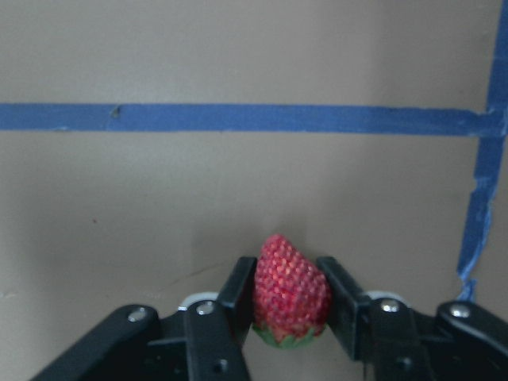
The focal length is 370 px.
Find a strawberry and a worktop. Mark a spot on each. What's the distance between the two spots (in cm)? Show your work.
Strawberry: at (291, 286), depth ≈ 12.8 cm
Worktop: at (159, 206), depth ≈ 14.4 cm
Offset in the image plane ≈ 5.7 cm
Depth offset = 14.4 - 12.8 = 1.6 cm
Distance = sqrt(offset in the image plane^2 + depth offset^2) = sqrt(5.7^2 + 1.6^2) = 5.9 cm
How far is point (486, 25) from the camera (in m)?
0.128
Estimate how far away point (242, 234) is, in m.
0.147
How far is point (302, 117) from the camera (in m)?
0.136
